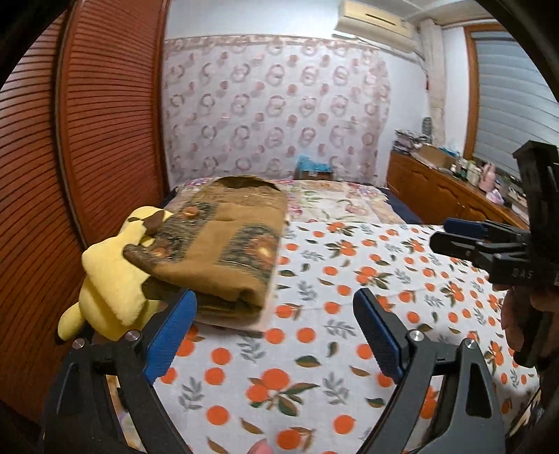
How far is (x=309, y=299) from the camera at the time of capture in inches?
9.90

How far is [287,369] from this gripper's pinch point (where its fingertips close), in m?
0.10

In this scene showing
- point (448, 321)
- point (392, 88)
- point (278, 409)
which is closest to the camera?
point (278, 409)

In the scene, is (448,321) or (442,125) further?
(442,125)

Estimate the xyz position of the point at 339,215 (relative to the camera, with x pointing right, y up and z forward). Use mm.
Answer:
(323, 101, 1046)

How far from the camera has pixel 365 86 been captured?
1619 millimetres

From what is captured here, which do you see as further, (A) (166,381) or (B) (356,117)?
(B) (356,117)

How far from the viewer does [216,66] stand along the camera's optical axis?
4.815ft

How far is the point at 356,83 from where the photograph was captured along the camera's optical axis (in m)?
1.61

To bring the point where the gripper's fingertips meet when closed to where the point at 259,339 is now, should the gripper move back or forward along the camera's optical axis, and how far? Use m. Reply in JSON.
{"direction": "forward", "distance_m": 0.074}

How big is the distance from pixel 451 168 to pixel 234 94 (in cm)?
205.6

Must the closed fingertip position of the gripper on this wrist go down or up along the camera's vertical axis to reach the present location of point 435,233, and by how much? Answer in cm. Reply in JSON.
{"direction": "up", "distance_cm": 3.7}

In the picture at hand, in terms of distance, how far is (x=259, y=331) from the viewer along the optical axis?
20.7 cm

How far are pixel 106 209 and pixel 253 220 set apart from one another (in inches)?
26.59

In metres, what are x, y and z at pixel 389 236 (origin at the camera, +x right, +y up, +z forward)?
(0.222, 0.000, 0.380)

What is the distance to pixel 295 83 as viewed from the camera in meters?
1.63

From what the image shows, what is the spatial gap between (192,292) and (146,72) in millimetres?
1173

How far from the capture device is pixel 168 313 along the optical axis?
8.3 cm

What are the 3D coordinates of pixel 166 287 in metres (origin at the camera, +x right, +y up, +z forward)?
(-0.120, -0.057, 0.213)

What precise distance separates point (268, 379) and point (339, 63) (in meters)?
2.31

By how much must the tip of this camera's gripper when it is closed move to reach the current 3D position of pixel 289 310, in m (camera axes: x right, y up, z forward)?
(0.017, -0.051, 0.107)

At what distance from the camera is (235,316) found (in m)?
0.20

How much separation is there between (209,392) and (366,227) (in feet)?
1.26

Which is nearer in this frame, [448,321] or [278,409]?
[278,409]

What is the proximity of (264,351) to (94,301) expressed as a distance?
36.4 cm

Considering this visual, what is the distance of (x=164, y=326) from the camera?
7.5 centimetres

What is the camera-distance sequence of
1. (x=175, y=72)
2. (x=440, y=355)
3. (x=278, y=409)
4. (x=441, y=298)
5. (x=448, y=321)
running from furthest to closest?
1. (x=175, y=72)
2. (x=441, y=298)
3. (x=448, y=321)
4. (x=278, y=409)
5. (x=440, y=355)
